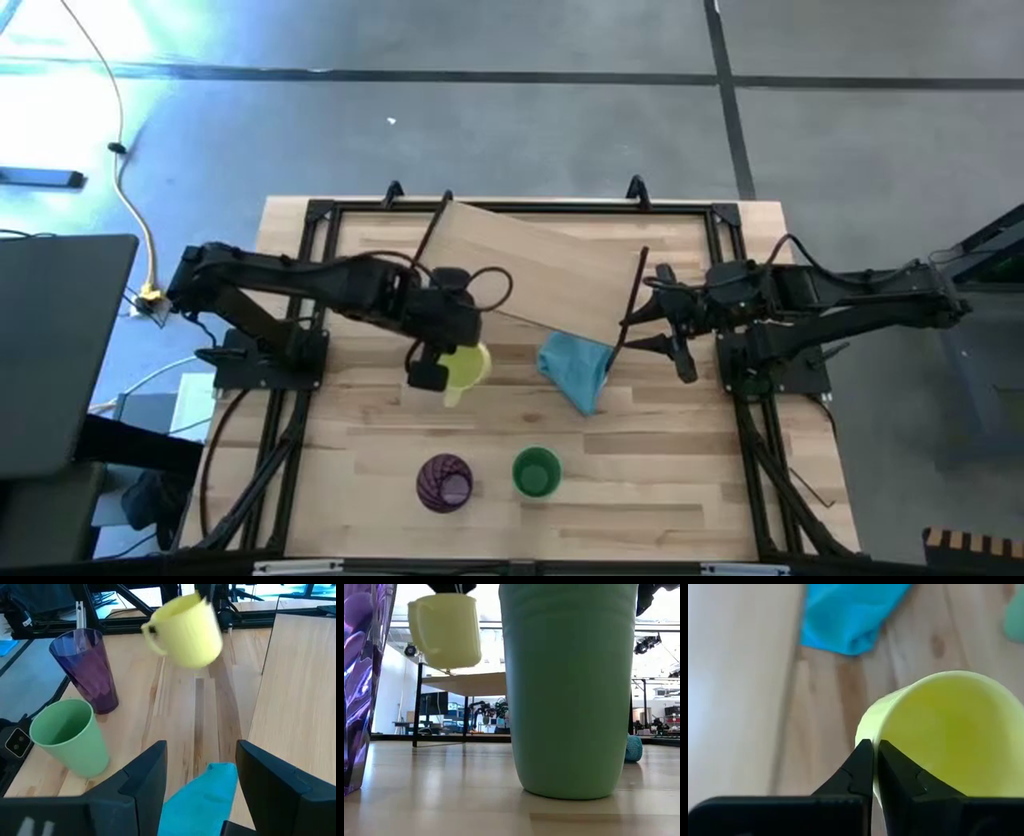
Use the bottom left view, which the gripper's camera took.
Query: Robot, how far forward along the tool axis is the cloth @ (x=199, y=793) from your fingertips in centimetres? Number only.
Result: 16.0
